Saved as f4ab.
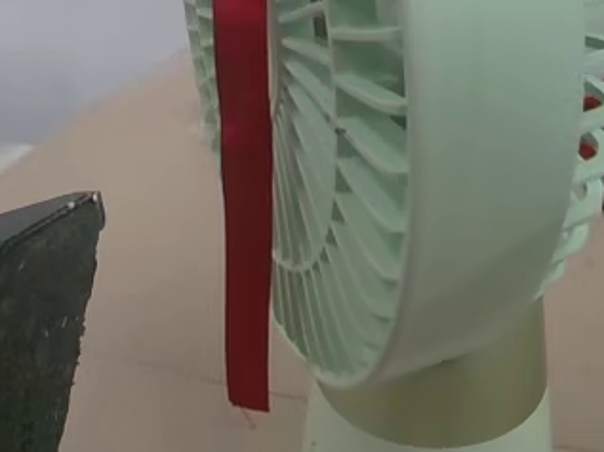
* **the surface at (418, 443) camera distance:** 18.5 cm.
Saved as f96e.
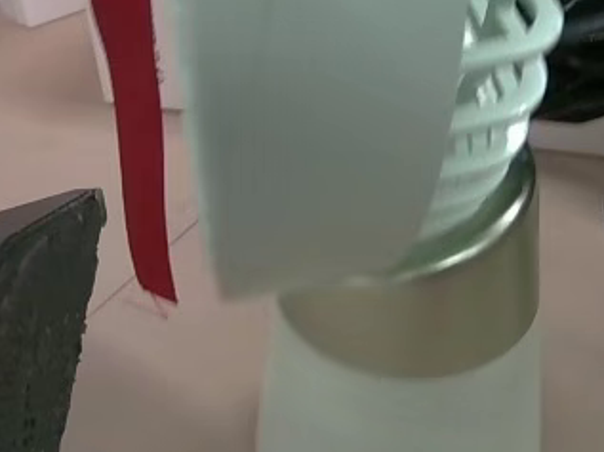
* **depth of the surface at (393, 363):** 16.2 cm.
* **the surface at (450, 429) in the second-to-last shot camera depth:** 18.2 cm.
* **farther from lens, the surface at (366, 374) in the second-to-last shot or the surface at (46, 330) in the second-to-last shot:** The surface at (366, 374) in the second-to-last shot.
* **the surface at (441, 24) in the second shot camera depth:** 6.2 cm.
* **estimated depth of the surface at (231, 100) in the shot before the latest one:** 13.2 cm.
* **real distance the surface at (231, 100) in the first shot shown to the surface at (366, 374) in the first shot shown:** 5.3 cm.
